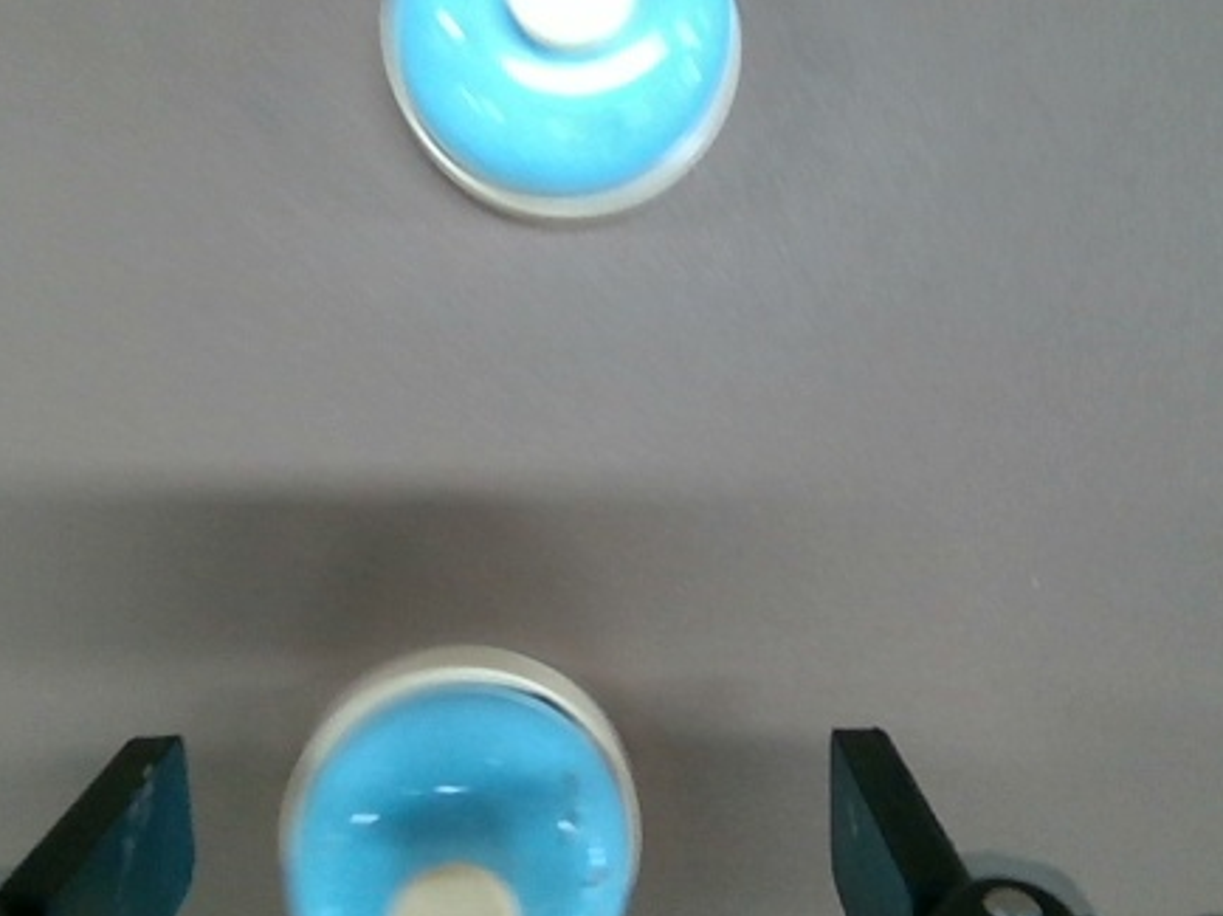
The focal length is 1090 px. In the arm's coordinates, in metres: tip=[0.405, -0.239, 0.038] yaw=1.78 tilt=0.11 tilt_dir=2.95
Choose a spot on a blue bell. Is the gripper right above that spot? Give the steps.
Blue bell: at (466, 863)
Going straight down, the gripper lands at: (511, 702)
Offset right in the image ≈ -0.007 m
Offset up in the image ≈ -0.020 m
Image right, in the arm's axes = (cos(yaw), sin(yaw)) = (cos(1.78), sin(1.78)) = (-0.208, 0.978)
Image up, in the arm's axes = (-sin(yaw), cos(yaw)) = (-0.978, -0.208)
Move = offset right × image right + offset up × image up = -0.007 × (-0.208, 0.978) + (-0.020) × (-0.978, -0.208) = (0.021, -0.003) m
Target = tip + move = (0.405, -0.239) + (0.021, -0.003) = (0.426, -0.242) m
Length of the move = √(0.021² + (-0.003)²) = 0.021 m
Lined up (within 0.02 m)? 0.021 ≥ 0.02, so no
